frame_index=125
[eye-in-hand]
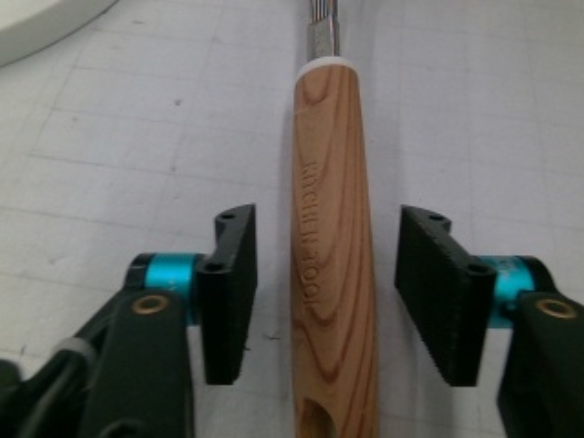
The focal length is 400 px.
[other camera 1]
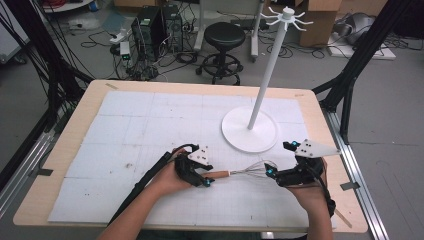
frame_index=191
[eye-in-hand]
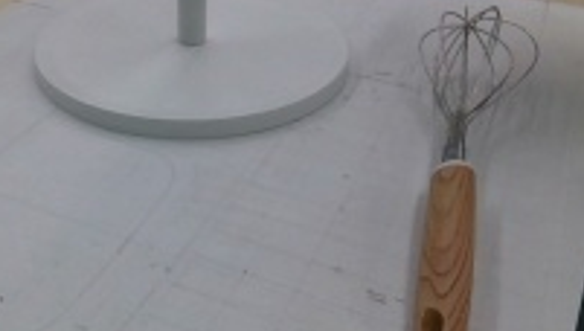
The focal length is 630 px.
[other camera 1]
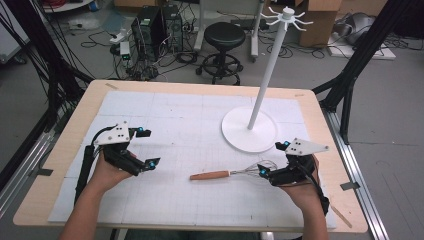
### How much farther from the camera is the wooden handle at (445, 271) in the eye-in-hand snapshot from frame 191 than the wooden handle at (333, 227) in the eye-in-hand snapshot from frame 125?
0.162 metres

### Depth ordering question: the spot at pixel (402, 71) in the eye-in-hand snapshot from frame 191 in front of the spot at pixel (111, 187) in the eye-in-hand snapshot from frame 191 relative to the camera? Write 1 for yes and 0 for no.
0

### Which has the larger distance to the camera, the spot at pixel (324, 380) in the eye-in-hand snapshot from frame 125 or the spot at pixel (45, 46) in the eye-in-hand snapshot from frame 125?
the spot at pixel (45, 46) in the eye-in-hand snapshot from frame 125

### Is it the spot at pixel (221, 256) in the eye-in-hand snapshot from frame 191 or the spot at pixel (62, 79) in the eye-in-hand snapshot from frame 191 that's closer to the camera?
the spot at pixel (221, 256) in the eye-in-hand snapshot from frame 191

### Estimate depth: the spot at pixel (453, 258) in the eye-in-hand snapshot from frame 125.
0.072 metres

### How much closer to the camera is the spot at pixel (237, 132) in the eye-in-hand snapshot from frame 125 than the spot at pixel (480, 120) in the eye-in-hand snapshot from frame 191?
0.266 metres

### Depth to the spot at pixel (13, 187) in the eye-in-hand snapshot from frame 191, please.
0.306 metres

